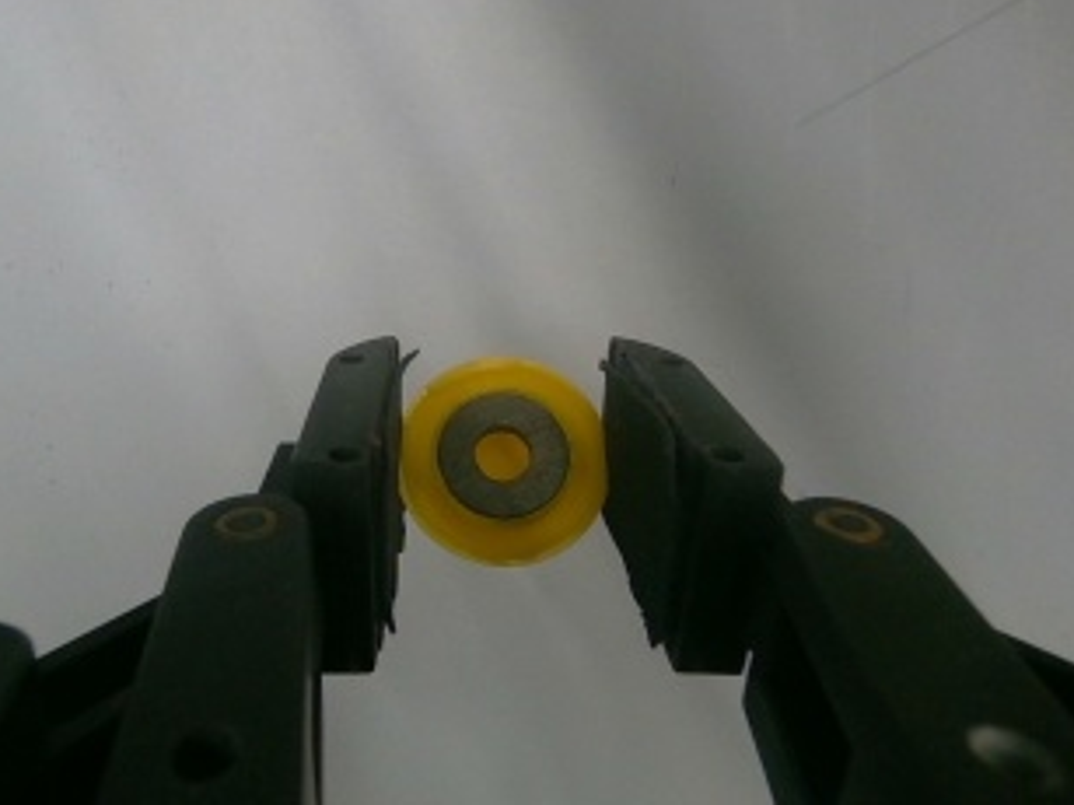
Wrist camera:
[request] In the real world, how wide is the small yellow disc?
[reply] Approximately 2.3 cm.
